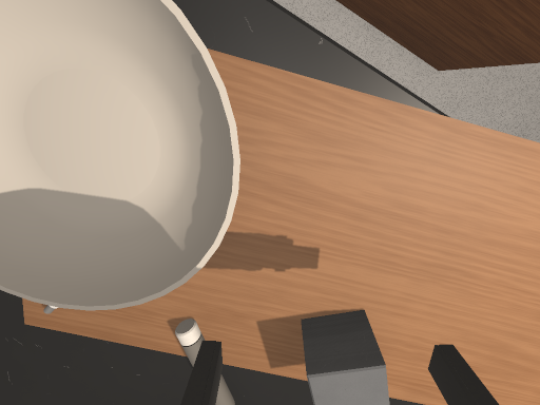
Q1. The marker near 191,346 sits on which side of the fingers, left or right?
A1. left

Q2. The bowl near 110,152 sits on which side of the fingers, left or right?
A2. left

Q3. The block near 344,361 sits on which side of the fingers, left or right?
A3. right

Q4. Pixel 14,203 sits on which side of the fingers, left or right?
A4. left

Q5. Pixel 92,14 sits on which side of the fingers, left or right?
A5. left

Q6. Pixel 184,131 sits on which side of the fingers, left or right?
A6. left

